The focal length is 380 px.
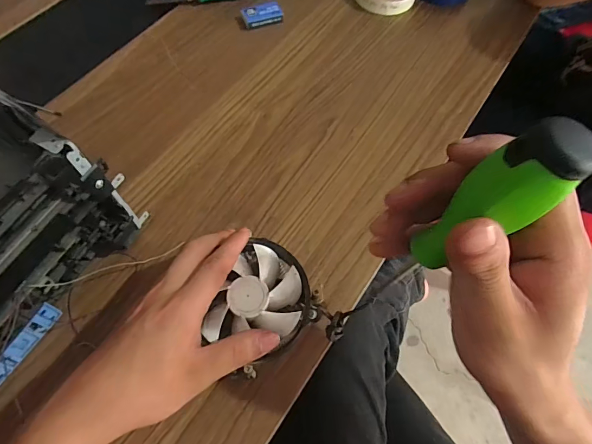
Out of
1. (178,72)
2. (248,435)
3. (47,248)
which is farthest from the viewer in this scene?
(178,72)

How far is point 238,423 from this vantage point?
0.307 metres

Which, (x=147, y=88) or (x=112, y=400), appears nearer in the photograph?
(x=112, y=400)

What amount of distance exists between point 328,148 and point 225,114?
13.0 cm

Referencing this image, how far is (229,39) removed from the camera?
0.501m

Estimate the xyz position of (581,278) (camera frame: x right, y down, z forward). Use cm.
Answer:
(12.3, 2.4, 16.8)

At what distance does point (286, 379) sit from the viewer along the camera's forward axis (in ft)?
1.056

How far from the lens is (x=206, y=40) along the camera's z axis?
0.498 m

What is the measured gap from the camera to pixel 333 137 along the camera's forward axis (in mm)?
438

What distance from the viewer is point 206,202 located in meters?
0.394

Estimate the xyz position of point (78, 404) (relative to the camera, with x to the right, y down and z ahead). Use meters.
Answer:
(-0.124, 0.104, 0.213)

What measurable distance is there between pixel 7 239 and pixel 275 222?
0.728 feet

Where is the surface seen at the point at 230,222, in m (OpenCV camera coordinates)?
(-0.067, 0.000, 0.384)

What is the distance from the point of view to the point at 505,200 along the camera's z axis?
15.1 cm

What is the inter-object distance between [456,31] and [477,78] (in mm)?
87

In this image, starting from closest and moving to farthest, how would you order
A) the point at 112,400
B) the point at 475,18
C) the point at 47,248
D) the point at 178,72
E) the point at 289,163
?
the point at 112,400 → the point at 47,248 → the point at 289,163 → the point at 178,72 → the point at 475,18

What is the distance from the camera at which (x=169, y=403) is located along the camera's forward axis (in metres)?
0.231

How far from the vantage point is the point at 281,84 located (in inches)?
18.43

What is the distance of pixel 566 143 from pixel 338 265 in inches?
10.09

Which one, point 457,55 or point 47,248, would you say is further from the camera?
point 457,55

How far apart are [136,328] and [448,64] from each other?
477 mm

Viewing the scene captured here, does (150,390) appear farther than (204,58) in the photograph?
No

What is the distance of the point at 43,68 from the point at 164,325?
849 millimetres
